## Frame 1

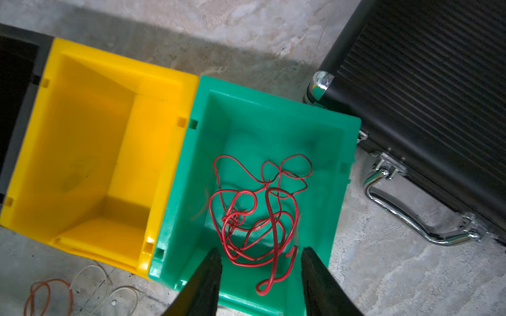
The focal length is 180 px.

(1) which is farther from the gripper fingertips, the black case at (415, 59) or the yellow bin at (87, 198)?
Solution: the yellow bin
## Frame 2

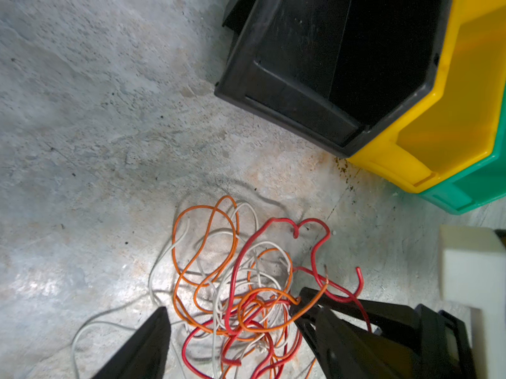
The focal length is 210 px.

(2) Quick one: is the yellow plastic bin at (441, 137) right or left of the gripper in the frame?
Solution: right
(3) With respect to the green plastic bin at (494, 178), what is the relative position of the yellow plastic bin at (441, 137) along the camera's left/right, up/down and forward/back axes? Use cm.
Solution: 10.8 centimetres left, 3.5 centimetres up, 4.7 centimetres back
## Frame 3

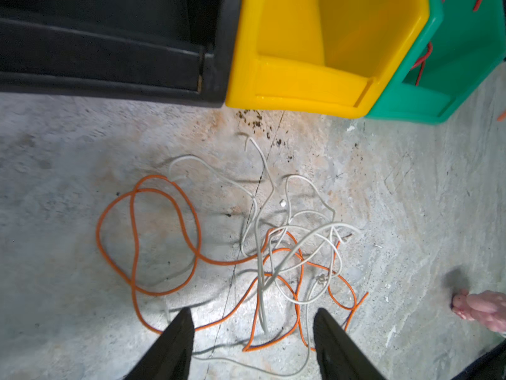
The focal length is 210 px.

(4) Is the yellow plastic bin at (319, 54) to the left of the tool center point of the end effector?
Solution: no
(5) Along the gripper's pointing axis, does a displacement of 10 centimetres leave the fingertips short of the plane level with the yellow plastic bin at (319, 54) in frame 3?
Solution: yes
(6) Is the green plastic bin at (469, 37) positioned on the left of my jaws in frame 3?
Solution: no
